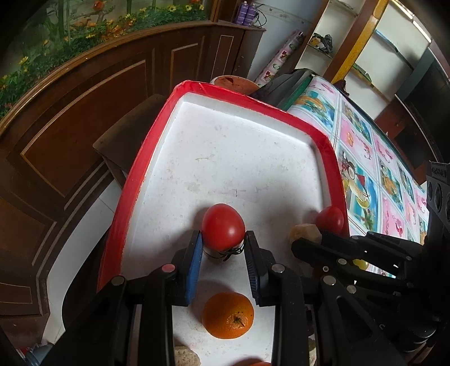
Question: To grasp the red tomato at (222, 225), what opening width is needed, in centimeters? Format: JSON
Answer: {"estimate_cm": 2.8}

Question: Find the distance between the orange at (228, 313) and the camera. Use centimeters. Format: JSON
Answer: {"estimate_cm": 8.4}

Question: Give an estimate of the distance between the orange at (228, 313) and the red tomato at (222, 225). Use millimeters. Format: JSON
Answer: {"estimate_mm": 55}

